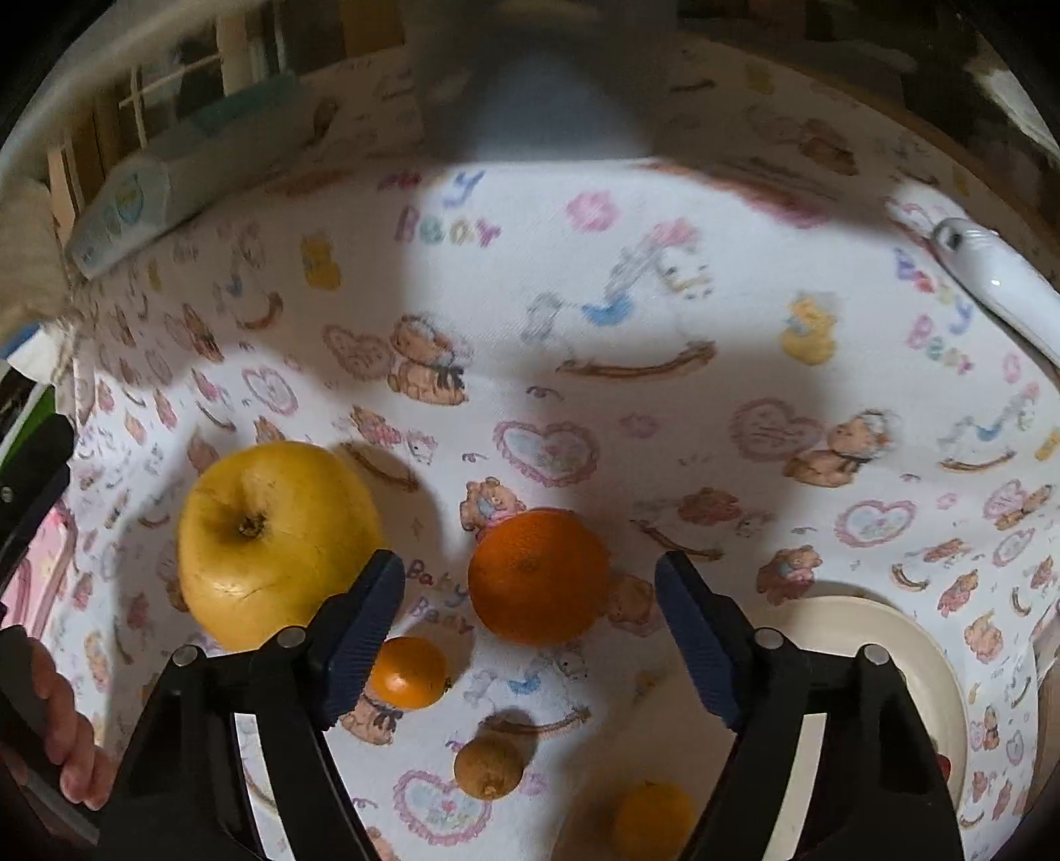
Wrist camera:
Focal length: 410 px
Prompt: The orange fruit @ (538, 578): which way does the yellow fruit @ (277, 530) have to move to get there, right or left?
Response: right

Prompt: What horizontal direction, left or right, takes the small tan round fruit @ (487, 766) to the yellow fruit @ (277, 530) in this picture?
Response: left

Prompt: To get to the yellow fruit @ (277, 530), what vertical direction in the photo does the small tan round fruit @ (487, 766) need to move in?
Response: up

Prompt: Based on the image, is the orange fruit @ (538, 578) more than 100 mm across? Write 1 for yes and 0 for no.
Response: 0

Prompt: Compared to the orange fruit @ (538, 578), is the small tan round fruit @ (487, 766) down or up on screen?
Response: down

